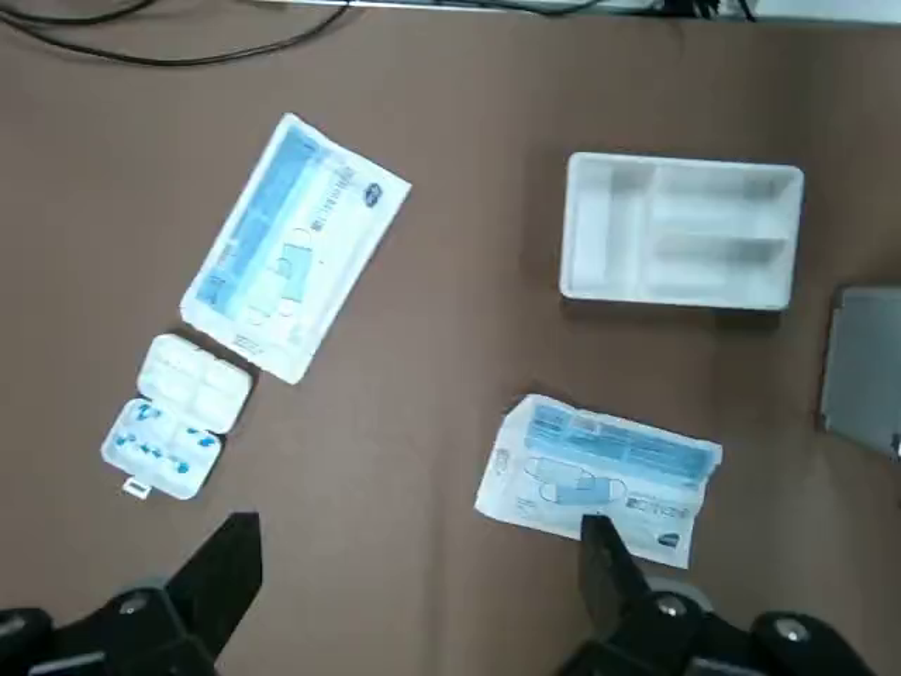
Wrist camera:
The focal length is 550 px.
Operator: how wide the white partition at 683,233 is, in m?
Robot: 0.149 metres
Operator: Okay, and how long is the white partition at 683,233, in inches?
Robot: 9.4 inches
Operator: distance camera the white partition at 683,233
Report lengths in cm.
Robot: 57.8 centimetres
